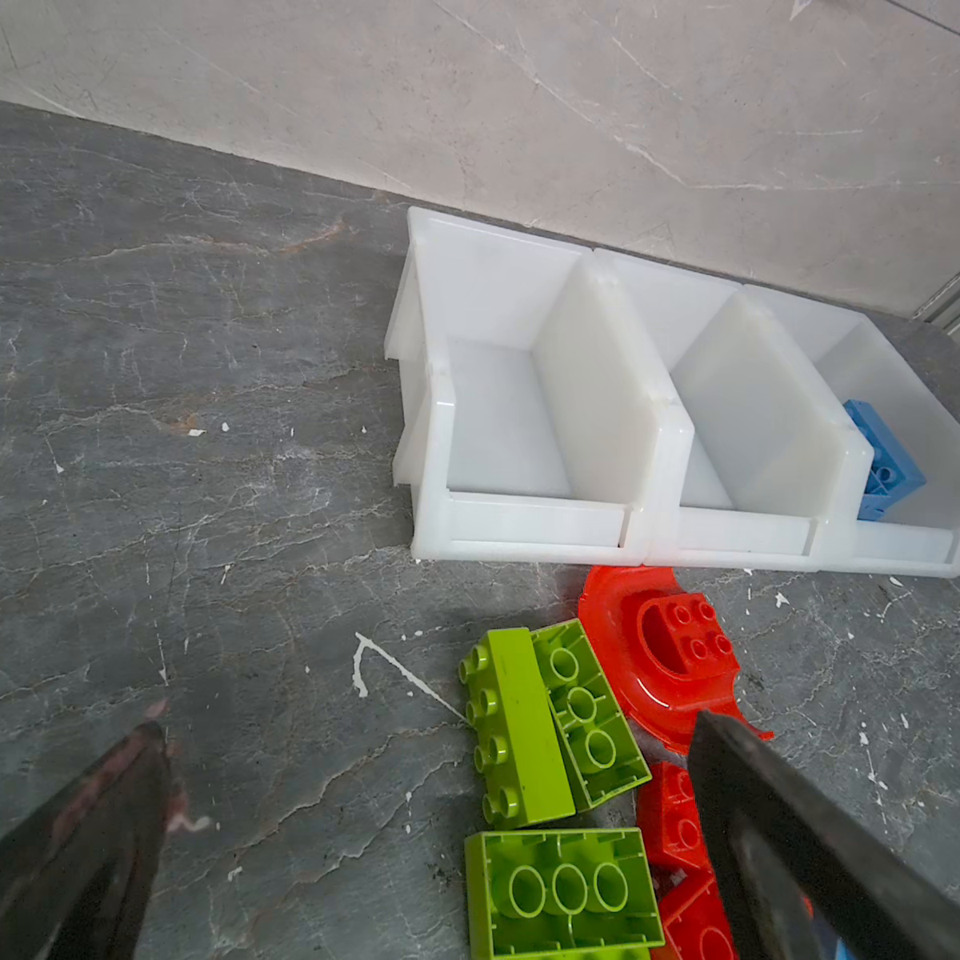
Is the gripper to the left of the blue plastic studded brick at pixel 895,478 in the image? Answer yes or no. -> Yes
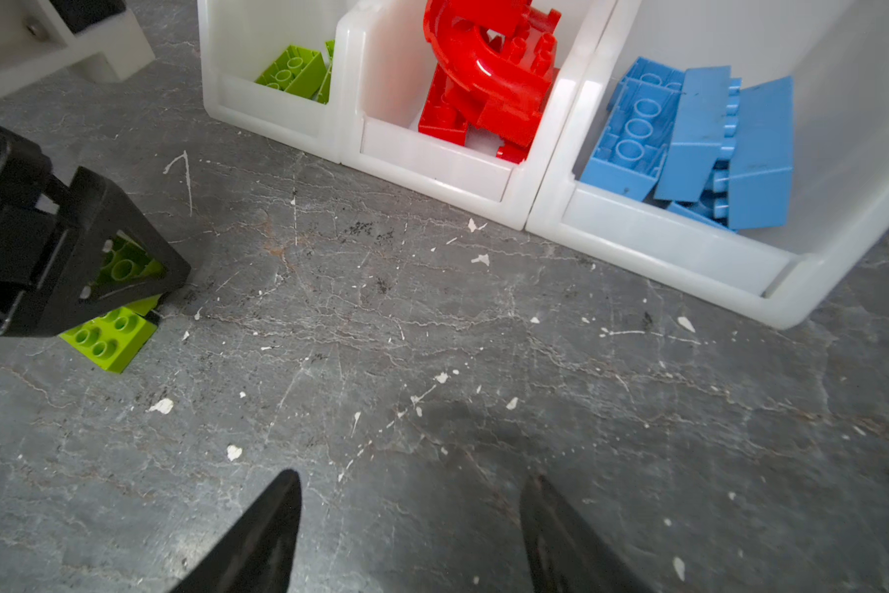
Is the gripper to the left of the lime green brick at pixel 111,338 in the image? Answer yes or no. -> No
